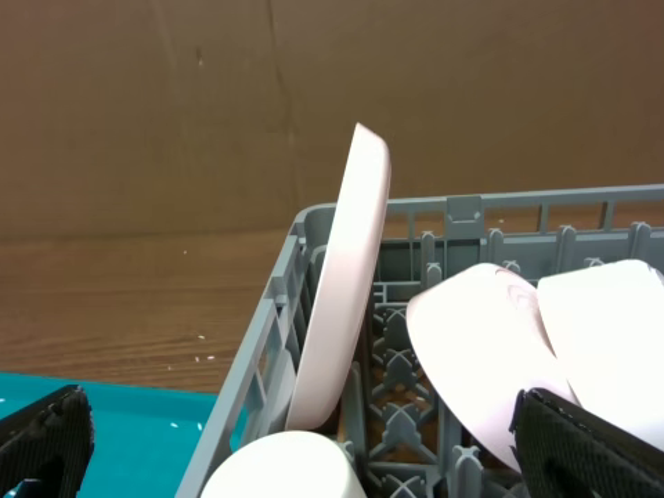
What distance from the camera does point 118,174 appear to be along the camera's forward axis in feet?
2.121

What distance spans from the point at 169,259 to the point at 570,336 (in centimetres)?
51.1

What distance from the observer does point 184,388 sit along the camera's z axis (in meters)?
0.370

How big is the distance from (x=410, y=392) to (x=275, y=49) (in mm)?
427

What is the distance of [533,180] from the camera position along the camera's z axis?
0.586 meters

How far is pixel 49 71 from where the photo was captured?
1.923ft

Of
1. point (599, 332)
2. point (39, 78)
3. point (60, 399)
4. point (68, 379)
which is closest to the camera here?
point (60, 399)

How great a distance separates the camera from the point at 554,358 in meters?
0.210

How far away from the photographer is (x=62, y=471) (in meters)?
0.081

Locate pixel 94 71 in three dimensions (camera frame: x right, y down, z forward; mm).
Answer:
(-319, -239, 579)

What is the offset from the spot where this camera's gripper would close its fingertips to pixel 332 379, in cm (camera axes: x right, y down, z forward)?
(0.6, 2.6, 11.5)

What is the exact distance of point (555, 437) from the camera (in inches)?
3.27

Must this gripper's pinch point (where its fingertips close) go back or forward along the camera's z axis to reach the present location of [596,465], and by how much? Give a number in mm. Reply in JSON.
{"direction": "back", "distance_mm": 22}

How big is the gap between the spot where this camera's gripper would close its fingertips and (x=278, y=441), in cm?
9.6

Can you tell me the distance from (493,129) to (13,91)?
0.658m

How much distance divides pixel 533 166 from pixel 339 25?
0.968 feet

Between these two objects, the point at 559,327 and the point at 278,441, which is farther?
the point at 559,327

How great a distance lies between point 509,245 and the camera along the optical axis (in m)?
0.419

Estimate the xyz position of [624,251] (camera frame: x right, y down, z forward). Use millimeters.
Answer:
(255, 2, 406)

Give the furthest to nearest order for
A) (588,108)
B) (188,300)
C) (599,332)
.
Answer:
(588,108), (188,300), (599,332)

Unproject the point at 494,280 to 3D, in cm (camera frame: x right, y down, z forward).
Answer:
(8.7, 1.7, 24.8)

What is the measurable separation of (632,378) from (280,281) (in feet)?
0.672

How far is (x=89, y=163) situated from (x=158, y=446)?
487 mm

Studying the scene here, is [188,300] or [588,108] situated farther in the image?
[588,108]

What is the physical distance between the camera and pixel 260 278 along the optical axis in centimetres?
52.9

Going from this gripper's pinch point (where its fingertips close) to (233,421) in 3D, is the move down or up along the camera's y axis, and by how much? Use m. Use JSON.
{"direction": "down", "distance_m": 0.046}

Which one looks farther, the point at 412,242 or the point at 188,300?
the point at 188,300
